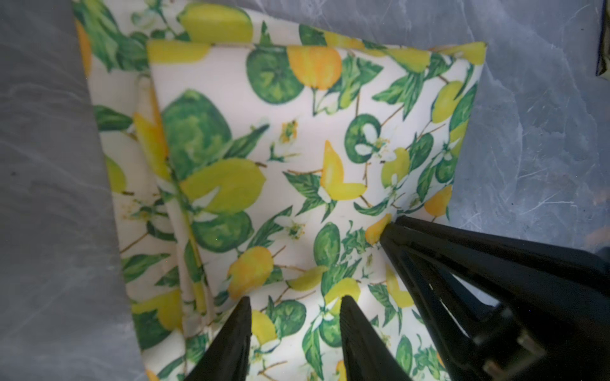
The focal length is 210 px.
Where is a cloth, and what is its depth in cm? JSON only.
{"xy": [295, 143], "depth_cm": 8.2}
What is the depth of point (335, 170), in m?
0.10
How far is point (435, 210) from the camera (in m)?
0.15
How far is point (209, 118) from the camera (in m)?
0.07
